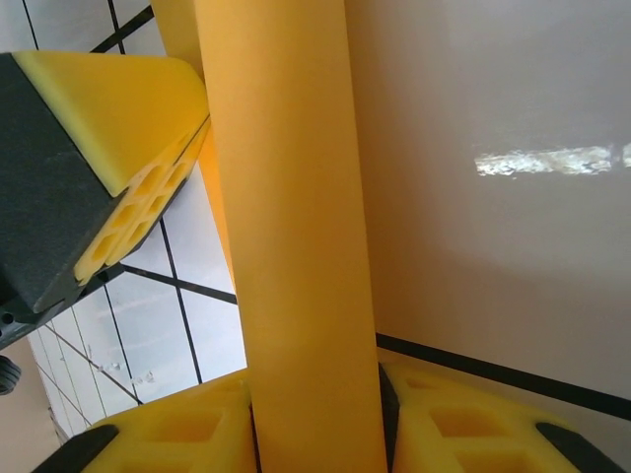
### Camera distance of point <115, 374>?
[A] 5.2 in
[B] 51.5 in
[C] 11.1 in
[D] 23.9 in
[C]

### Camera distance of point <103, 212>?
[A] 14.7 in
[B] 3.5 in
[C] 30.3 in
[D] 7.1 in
[B]

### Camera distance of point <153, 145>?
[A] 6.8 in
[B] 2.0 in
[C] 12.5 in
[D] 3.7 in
[D]

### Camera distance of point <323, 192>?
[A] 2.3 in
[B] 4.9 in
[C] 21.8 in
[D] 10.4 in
[A]

